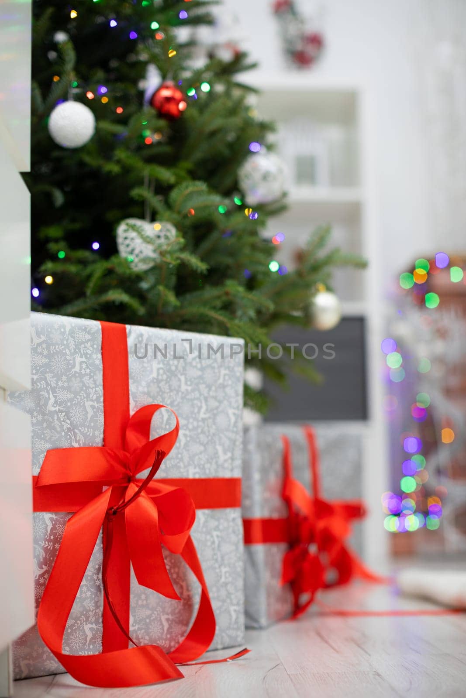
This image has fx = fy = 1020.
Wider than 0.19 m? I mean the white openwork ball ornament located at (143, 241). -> Nope
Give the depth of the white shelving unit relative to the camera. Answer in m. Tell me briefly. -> Roughly 2.90 m.
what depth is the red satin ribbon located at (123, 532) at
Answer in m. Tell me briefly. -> 1.14 m from the camera.
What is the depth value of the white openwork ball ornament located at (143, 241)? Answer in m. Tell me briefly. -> 1.38 m or so.
